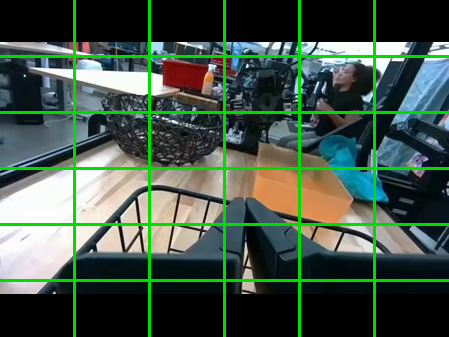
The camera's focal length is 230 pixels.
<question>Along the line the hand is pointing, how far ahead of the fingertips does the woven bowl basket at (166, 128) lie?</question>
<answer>37.8 cm.</answer>
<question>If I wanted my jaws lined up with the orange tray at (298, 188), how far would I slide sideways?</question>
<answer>Right 12.2 cm.</answer>
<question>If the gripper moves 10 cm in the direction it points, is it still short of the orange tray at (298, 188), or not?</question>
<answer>Yes.</answer>
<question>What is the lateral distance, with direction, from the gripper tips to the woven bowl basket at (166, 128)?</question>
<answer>Left 13.6 cm.</answer>
